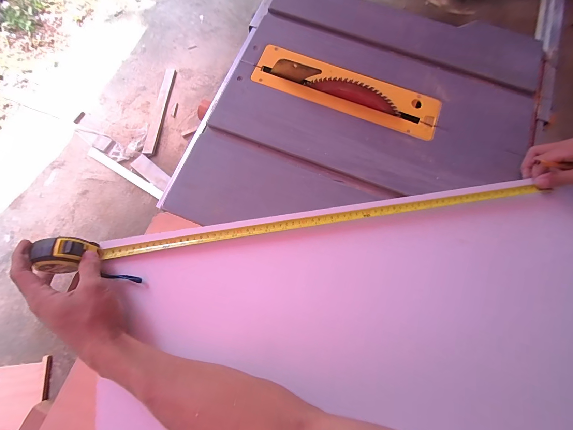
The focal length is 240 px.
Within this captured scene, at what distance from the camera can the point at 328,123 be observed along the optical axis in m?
0.450

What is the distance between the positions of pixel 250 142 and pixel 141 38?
6.541 feet

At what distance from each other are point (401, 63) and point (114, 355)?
0.662 metres

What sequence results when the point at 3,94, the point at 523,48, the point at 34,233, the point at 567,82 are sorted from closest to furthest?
the point at 523,48
the point at 34,233
the point at 567,82
the point at 3,94

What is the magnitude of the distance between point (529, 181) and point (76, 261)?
68.8cm

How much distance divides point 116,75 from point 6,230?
1.124 metres

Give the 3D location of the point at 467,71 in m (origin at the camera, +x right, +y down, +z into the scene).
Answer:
(0.363, -0.289, 0.489)

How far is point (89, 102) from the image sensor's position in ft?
5.080

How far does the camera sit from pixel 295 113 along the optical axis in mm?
451

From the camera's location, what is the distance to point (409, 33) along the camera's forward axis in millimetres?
499

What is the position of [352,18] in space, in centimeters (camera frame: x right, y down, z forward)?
(13.6, -40.6, 50.3)

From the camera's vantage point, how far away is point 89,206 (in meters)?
1.316

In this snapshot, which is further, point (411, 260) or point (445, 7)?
point (445, 7)

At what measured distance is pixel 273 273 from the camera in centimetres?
37.2

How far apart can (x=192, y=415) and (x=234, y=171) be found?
13.05 inches

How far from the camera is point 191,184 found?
16.43 inches

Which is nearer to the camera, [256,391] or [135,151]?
[256,391]

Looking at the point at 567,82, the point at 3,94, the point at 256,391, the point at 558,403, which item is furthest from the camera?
the point at 3,94

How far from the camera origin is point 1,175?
4.838 feet

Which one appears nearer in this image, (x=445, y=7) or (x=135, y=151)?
(x=135, y=151)

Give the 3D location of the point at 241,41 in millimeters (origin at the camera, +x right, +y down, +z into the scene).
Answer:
(-301, -1152, 1620)

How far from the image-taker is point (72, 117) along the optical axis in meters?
1.522

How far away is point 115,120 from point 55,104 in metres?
0.558
